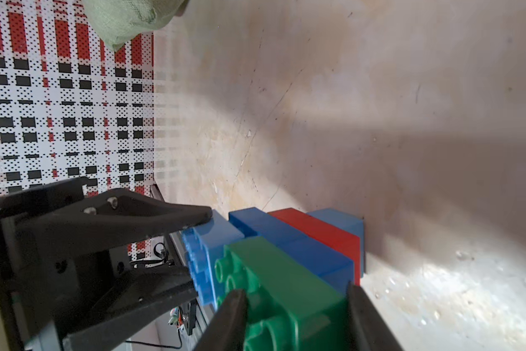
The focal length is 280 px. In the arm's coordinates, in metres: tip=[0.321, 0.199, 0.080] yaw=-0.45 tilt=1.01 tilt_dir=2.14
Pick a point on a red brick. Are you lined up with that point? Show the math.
Red brick: at (322, 235)
Where the gripper would land if lowered vertically: (294, 310)
Error right in the picture ≈ -0.027 m (measured parallel to the ground, though from here the point appears right of the landing spot)
Error up in the picture ≈ 0.010 m
Picture right, in the arm's axes = (cos(yaw), sin(yaw)) = (cos(-0.45), sin(-0.45)) = (0.900, -0.435)
Picture up, in the arm's axes = (-sin(yaw), cos(yaw)) = (0.435, 0.900)
Move = error right · picture right + error up · picture up = -0.027 · (0.900, -0.435) + 0.010 · (0.435, 0.900) = (-0.020, 0.021) m
Target = tip + move = (0.321, 0.199) + (-0.020, 0.021) = (0.301, 0.220) m
Length of the move = √((-0.020)² + 0.021²) = 0.029 m
Lined up (within 0.02 m)? 0.029 ≥ 0.02, so no
